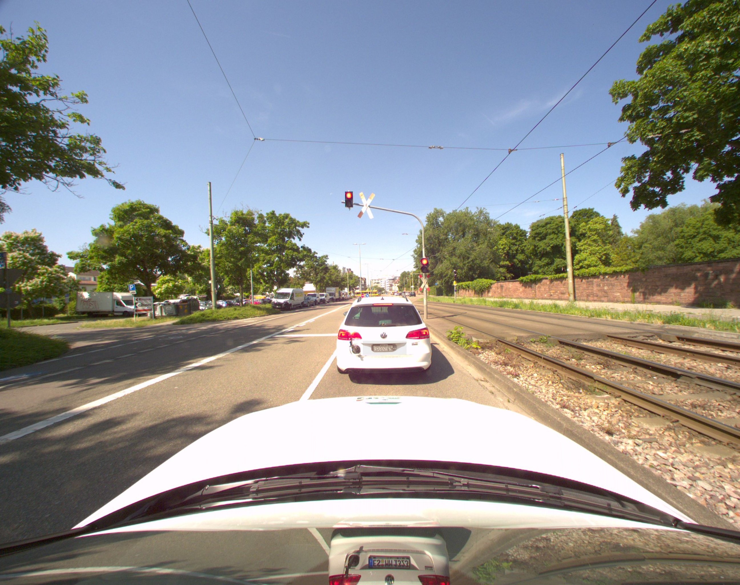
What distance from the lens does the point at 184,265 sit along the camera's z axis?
2725 cm

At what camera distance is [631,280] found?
1599cm

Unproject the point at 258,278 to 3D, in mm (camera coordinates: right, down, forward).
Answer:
(-15090, -1580, 35816)

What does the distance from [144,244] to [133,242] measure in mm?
741

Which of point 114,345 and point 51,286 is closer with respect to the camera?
point 114,345

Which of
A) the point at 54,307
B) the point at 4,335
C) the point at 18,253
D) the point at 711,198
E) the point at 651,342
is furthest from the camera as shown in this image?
the point at 54,307

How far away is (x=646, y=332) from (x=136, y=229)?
1169 inches

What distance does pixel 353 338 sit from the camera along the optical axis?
4.88 m

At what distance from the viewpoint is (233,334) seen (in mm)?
11540

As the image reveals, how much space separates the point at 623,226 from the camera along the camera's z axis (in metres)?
72.9

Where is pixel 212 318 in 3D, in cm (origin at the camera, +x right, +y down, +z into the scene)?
(-1186, 196, 2016)

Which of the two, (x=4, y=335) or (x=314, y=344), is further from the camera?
(x=4, y=335)

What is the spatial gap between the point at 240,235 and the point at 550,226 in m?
79.2

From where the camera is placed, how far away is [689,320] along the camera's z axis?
27.3 ft

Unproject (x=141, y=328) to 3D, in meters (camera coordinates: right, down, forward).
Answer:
(-15.26, 2.41, 18.11)

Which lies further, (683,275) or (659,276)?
(659,276)

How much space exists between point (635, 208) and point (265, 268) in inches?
1290

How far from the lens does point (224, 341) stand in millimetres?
9599

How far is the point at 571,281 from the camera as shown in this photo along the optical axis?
19915 mm

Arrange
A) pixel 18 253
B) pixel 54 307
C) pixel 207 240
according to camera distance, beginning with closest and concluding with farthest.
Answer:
pixel 207 240, pixel 18 253, pixel 54 307

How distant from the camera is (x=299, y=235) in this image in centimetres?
3521

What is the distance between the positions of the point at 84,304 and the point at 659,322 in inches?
2026

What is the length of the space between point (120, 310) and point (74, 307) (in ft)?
36.1
